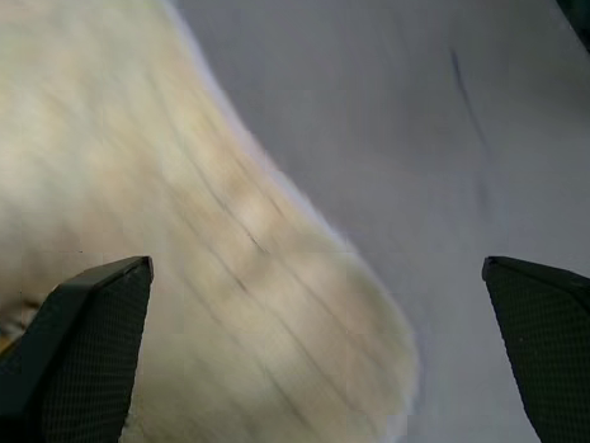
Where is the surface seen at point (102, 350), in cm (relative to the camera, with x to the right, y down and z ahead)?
(-2.9, 2.0, 7.4)

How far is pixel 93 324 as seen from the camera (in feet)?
0.232

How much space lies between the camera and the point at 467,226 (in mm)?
188

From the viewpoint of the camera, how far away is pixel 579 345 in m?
0.077

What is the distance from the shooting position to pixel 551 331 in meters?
0.085

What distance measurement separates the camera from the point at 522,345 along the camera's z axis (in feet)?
0.311

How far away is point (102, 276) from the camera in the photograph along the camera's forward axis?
8.4 centimetres

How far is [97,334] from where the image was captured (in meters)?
0.072

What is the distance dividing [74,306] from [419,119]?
0.168 meters

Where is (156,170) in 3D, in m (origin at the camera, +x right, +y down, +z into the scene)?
(-0.042, -0.016, 0.152)

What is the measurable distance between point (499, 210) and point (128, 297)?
0.496ft

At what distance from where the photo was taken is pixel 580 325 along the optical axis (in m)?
0.076

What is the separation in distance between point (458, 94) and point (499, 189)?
1.78 inches

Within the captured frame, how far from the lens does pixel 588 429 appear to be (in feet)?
0.245

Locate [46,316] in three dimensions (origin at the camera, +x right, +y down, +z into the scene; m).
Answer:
(-0.036, 0.014, 0.070)
